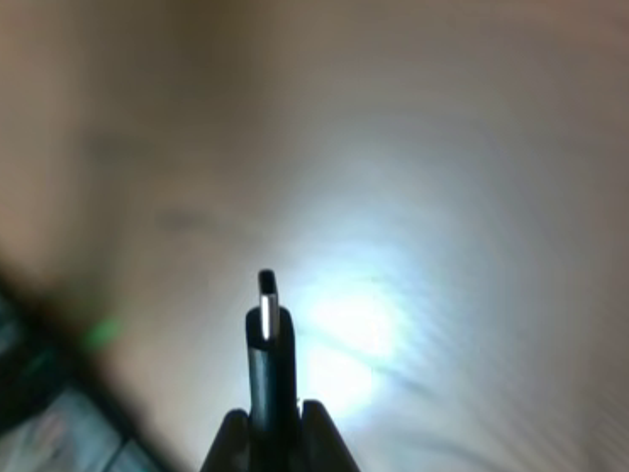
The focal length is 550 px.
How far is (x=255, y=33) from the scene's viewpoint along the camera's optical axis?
1.061 feet

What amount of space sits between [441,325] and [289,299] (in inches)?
3.74

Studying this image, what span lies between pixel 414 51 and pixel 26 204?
0.346 m

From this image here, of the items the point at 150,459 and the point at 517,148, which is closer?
the point at 517,148

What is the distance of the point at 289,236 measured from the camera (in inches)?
13.40

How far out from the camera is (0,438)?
38.4cm

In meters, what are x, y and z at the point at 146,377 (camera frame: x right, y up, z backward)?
(-0.134, -0.113, -0.426)

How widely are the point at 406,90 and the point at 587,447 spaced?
0.663ft

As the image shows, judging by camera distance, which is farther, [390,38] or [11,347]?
[11,347]

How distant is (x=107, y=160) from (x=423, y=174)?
23.4cm

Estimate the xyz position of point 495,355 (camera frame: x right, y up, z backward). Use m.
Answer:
(0.095, -0.063, -0.300)

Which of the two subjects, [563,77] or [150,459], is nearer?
[563,77]

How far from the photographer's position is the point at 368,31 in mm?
295

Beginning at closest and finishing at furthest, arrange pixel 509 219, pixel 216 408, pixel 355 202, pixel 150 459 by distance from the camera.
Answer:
pixel 509 219 → pixel 355 202 → pixel 216 408 → pixel 150 459

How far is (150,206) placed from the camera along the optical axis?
387mm

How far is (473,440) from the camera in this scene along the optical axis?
0.314 m

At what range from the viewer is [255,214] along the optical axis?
0.349m

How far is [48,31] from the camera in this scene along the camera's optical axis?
1.303 ft

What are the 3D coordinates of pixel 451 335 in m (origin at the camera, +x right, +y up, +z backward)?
(0.074, -0.054, -0.308)

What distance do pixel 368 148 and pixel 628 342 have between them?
0.156m

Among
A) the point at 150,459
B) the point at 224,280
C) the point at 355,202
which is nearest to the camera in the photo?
the point at 355,202

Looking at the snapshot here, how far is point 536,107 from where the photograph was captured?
268 millimetres

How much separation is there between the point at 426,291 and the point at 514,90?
0.111 metres
